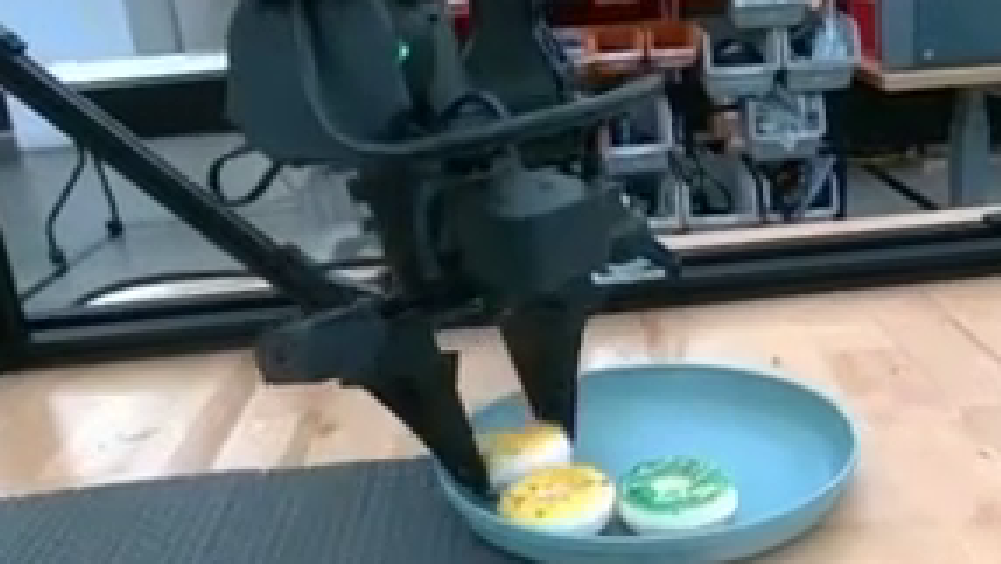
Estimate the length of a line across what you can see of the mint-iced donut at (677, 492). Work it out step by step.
Physical size ≈ 4.6 cm
Opposite edges: (621, 495), (736, 495)
Size in pixels = 736 - 621 = 115 px
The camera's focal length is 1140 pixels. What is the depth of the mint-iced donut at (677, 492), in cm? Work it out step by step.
Depth = focal length × physical size / size in pixels = 1140 × 4.6 / 115 = 45.6 cm
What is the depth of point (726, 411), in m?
0.55
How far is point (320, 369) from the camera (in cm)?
42.0
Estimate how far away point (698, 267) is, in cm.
74.6
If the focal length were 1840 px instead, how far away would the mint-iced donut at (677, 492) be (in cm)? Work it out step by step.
Depth = focal length × physical size / size in pixels = 1840 × 4.6 / 115 = 73.6 cm
